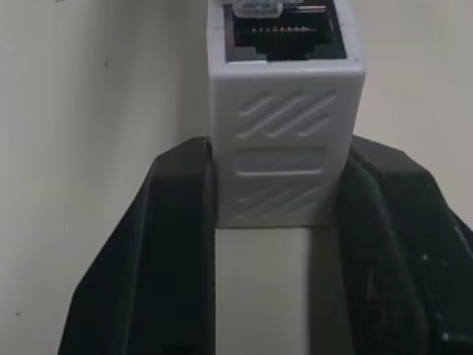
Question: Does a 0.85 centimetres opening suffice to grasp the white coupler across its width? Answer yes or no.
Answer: No

